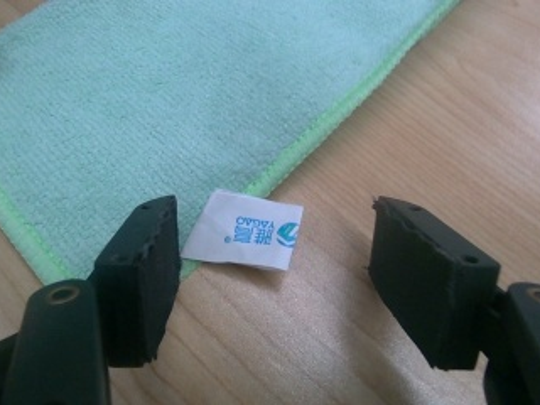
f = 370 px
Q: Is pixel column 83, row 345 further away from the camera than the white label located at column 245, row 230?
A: No
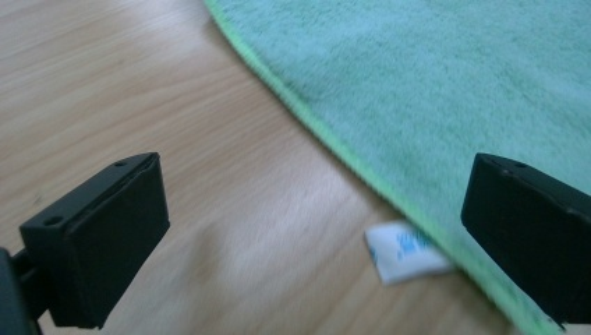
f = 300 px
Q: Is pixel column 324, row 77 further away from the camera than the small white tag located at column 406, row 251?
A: Yes
